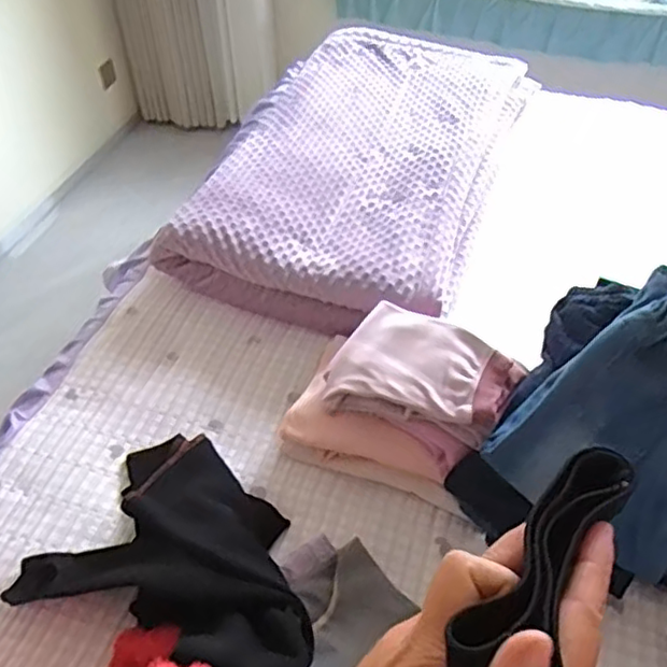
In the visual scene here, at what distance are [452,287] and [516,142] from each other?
55.4 centimetres

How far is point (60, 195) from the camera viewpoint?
2.423 m

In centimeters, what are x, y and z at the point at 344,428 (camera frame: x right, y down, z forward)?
(1.7, 14.4, 100.4)

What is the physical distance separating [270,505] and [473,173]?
81.6 centimetres

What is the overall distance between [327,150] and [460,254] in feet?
1.197

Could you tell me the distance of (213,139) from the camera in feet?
9.092

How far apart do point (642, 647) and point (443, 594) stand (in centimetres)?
75.4

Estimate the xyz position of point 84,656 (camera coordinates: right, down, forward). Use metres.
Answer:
(-0.317, 0.411, 0.846)

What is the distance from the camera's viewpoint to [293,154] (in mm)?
1407

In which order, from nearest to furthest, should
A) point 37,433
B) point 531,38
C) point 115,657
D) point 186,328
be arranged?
point 115,657
point 37,433
point 186,328
point 531,38

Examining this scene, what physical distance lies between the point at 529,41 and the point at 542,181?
2.996 feet

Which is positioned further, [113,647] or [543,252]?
[543,252]

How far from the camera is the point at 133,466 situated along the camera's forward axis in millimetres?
1025

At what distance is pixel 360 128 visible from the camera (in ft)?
4.925

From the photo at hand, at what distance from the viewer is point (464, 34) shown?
2.287m

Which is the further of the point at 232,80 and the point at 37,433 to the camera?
the point at 232,80

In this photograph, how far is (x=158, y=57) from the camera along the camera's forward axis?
105.23 inches

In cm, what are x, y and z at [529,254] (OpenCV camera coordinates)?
(41.8, -16.8, 141.5)

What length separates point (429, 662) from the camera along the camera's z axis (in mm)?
246

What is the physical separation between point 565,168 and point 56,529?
134.4 cm

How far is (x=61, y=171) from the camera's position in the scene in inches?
97.50

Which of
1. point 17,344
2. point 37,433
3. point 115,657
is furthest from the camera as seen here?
point 17,344

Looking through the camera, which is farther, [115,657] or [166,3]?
[166,3]
